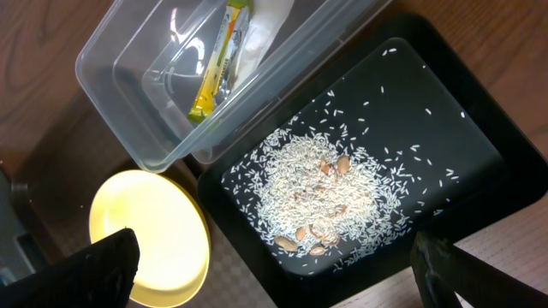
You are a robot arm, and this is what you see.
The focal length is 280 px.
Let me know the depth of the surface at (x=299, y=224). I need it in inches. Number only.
12.2

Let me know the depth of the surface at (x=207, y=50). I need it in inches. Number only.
12.4

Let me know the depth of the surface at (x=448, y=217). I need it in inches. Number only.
10.4

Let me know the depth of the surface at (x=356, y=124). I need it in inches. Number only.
11.0

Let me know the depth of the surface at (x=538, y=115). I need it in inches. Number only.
9.2

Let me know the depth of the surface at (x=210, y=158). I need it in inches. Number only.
12.9

